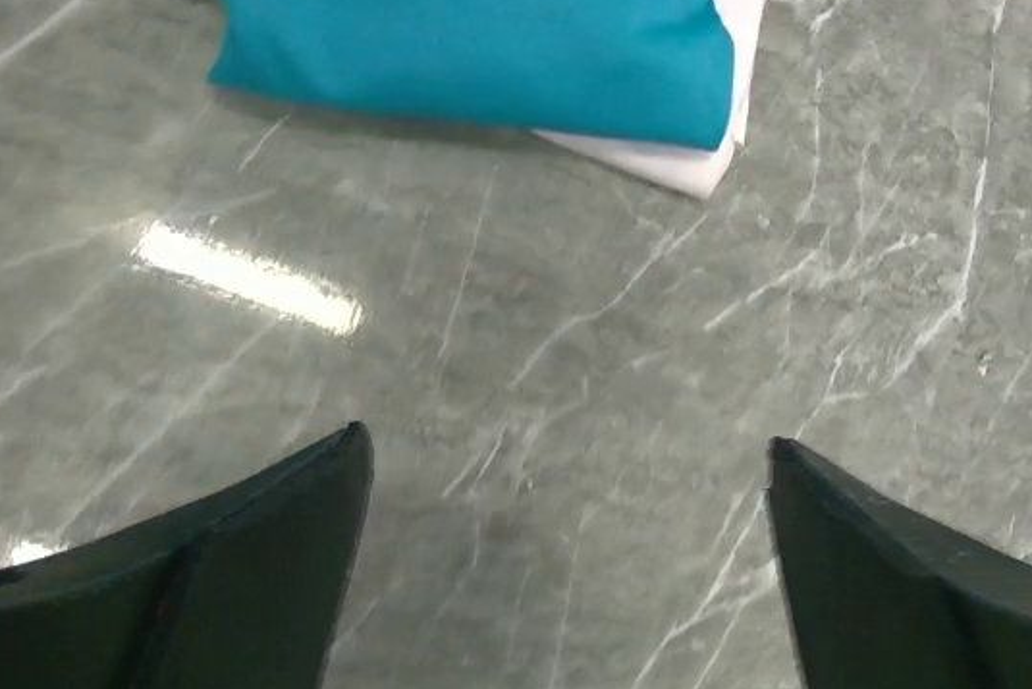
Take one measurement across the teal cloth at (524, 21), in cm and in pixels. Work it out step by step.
True size ≈ 19.6 cm
Edge pixels: (228, 21), (720, 21)
Size in the image = 720 - 228 = 492 px
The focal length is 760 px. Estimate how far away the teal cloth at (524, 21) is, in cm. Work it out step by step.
Depth = focal length * true size / size in the image = 760 * 19.6 / 492 = 30.3 cm
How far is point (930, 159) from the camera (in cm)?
43.9
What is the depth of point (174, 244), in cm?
28.2
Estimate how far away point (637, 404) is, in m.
0.359
